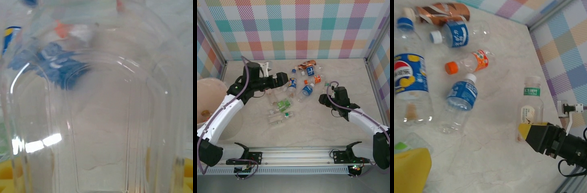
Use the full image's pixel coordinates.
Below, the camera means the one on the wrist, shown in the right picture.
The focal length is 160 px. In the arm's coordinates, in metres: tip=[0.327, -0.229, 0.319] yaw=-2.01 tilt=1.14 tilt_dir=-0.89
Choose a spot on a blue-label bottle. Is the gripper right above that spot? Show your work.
Blue-label bottle: pixel (461, 96)
Going straight down, the gripper lands at: (395, 174)
Error right in the image ≈ 0.069 m
Error up in the image ≈ 0.154 m
Image right, in the arm's axes = (cos(yaw), sin(yaw)) = (cos(-2.01), sin(-2.01)) = (-0.425, -0.905)
Image up, in the arm's axes = (-sin(yaw), cos(yaw)) = (0.905, -0.425)
Move = error right · image right + error up · image up = 0.069 · (-0.425, -0.905) + 0.154 · (0.905, -0.425) = (0.110, -0.128) m
New position = tip + move = (0.327, -0.229) + (0.110, -0.128) = (0.437, -0.357) m
Distance to move = √(0.110² + (-0.128)²) = 0.169 m
Lined up (within 0.02 m)? 0.169 ≥ 0.02, so no
